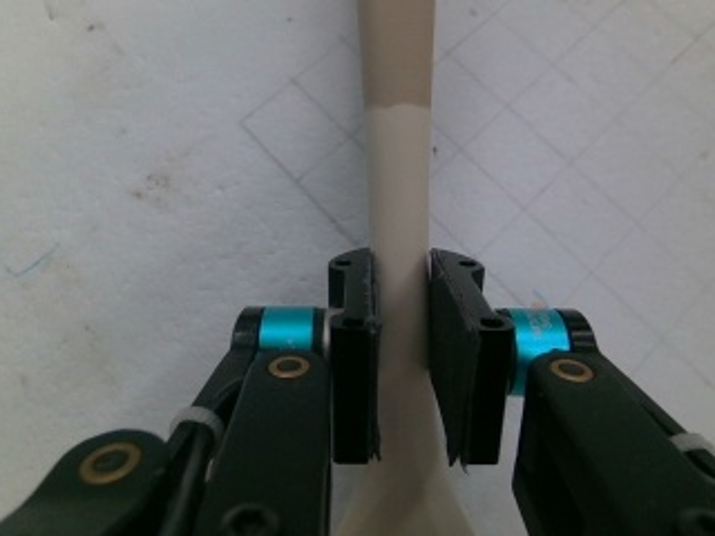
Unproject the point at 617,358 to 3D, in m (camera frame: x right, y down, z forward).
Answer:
(0.065, 0.023, 0.120)

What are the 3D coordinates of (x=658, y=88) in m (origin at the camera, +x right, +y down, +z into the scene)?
(0.087, -0.052, 0.139)

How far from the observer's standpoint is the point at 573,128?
0.136 m

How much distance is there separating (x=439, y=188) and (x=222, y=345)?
0.228ft

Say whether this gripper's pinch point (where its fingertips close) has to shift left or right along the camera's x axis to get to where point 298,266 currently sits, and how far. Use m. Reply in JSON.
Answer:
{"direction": "left", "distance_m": 0.024}

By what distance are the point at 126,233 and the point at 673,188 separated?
147 mm

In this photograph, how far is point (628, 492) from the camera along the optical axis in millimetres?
47

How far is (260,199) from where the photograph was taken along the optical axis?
0.129 meters

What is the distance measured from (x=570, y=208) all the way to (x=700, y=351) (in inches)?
1.88

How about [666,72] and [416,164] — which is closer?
[416,164]

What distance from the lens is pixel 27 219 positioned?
0.416ft

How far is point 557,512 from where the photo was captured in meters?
0.062

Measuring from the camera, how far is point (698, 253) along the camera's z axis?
0.128 metres

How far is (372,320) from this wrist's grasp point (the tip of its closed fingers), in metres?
0.039

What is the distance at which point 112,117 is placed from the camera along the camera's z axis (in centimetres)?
13.4

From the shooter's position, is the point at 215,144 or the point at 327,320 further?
the point at 215,144

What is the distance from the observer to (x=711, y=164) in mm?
134

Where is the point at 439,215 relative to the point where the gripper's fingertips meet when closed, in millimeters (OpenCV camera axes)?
(12, -21, 15)

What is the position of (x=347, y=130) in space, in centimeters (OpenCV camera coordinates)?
(-0.3, -3.8, 13.4)

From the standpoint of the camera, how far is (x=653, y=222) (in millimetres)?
130

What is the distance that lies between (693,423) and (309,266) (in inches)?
4.01

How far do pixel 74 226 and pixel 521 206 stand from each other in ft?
0.389

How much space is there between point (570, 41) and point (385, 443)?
0.414 ft

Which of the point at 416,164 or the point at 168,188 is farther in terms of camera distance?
the point at 168,188

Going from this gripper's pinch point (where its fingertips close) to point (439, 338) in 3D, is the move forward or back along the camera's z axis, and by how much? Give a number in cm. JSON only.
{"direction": "back", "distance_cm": 2.3}
